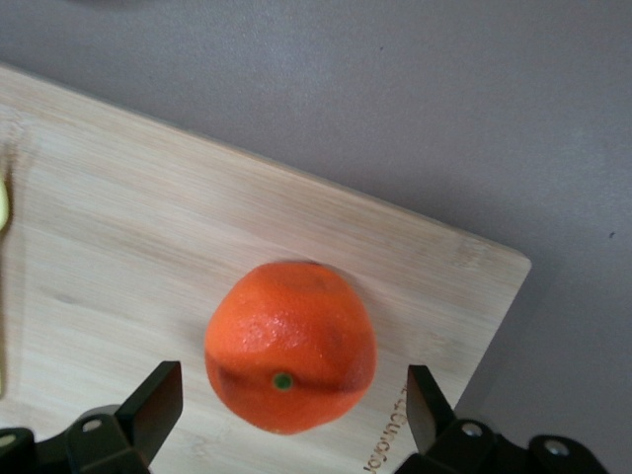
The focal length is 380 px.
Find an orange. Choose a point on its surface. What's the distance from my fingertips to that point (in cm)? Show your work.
Where the fingertips would meet: at (295, 385), depth ≈ 16.4 cm
Orange: at (290, 348), depth ≈ 14.7 cm
Ahead = object depth - fingertip depth = 14.7 - 16.4 = -1.7 cm
Right of the fingertips ≈ -0.1 cm
Down from the fingertips ≈ -2.1 cm
Straight-line distance = sqrt(ahead^2 + right^2 + down^2) = sqrt((-1.7)^2 + (-0.1)^2 + (-2.1)^2) = 2.7 cm
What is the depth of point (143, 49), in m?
0.185
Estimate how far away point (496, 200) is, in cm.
19.6
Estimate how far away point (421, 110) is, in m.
0.186
